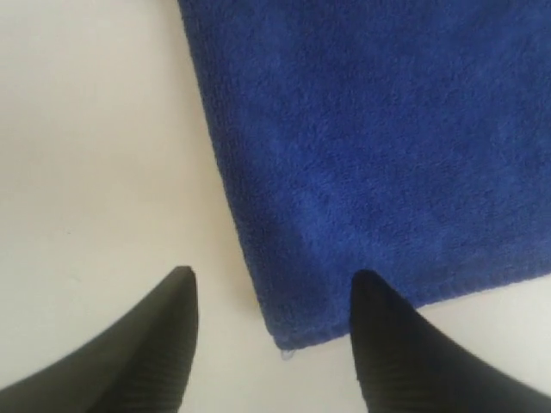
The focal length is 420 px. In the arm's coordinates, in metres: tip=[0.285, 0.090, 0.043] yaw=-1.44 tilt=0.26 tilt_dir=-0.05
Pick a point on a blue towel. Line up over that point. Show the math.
Blue towel: at (381, 128)
Going straight down, the gripper lands at: (267, 268)
Error right in the image ≈ 0.040 m
Error up in the image ≈ 0.051 m
Image right, in the arm's axes = (cos(yaw), sin(yaw)) = (cos(-1.44), sin(-1.44)) = (0.130, -0.991)
Image up, in the arm's axes = (-sin(yaw), cos(yaw)) = (0.991, 0.130)
Move = error right × image right + error up × image up = 0.040 × (0.130, -0.991) + 0.051 × (0.991, 0.130) = (0.056, -0.033) m
Target = tip + move = (0.285, 0.090) + (0.056, -0.033) = (0.341, 0.057) m
Length of the move = √(0.056² + (-0.033)²) = 0.065 m
Already lined up (within 0.02 m)? 0.065 ≥ 0.02, so no
